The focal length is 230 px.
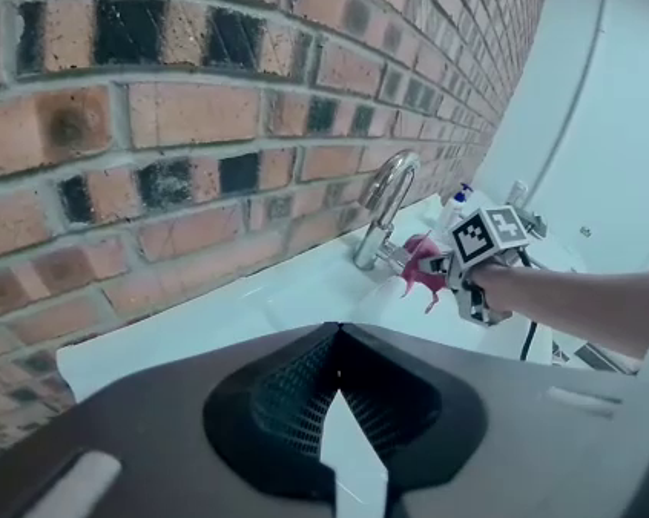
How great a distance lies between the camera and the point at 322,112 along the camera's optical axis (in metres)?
0.230

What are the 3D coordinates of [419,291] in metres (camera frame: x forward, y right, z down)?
(0.484, 0.205, 0.076)

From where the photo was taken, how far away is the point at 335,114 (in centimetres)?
24.3

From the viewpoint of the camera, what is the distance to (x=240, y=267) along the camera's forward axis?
31.5cm

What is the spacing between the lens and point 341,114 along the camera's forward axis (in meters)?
0.250

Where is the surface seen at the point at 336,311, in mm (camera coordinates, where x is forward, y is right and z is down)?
(387, 20, 89)

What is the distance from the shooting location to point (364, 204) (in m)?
0.271

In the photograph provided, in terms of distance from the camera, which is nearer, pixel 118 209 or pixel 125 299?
pixel 118 209

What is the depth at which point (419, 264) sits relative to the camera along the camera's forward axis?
41.2 cm

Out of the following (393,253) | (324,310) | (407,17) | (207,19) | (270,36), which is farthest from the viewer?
(393,253)

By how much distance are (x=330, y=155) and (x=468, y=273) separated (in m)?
0.253

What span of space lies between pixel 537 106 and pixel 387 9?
150.5cm

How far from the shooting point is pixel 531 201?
114.7 cm

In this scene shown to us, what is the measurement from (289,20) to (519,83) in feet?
5.399

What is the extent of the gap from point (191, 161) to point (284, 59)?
0.126 meters

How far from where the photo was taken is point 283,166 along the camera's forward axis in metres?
0.249

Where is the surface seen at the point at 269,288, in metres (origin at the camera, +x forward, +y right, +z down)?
(0.351, -0.084, 0.046)

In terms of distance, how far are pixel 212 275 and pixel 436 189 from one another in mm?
815

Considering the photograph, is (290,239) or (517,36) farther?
(517,36)

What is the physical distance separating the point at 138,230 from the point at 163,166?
0.066m

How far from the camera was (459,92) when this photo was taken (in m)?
0.428

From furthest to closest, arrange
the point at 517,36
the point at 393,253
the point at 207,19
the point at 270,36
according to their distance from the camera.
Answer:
1. the point at 517,36
2. the point at 393,253
3. the point at 270,36
4. the point at 207,19

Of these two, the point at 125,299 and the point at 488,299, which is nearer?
the point at 125,299
